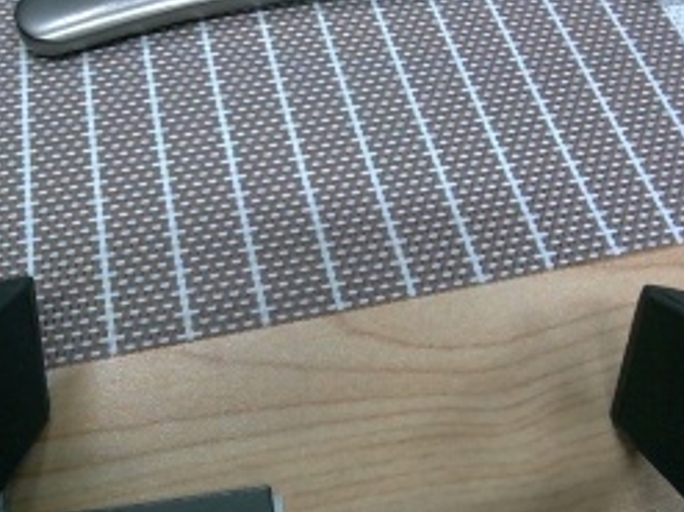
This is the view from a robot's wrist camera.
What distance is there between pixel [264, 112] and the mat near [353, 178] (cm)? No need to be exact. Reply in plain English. The direct distance between pixel [264, 112] and the mat near [353, 178] works out to 2 cm.
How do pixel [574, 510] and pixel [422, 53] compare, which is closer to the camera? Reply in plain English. Of pixel [422, 53] and pixel [574, 510], the one nearer the lens is pixel [574, 510].
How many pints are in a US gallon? There are eight pints in a US gallon.
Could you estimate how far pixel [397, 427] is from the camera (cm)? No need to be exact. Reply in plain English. Pixel [397, 427] lies at roughly 9 cm from the camera.
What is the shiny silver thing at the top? It looks like the rounded metal handle of a utensil.
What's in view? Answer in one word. Placemat
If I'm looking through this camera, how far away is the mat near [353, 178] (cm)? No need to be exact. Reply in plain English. From the look of it, the mat near [353, 178] is 12 cm from the camera.
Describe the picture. A wrist or gripper camera looks down at a woven brown mat with pale stripes on a light wooden surface, with a shiny metal handle at the top and dark gripper fingers at the sides.
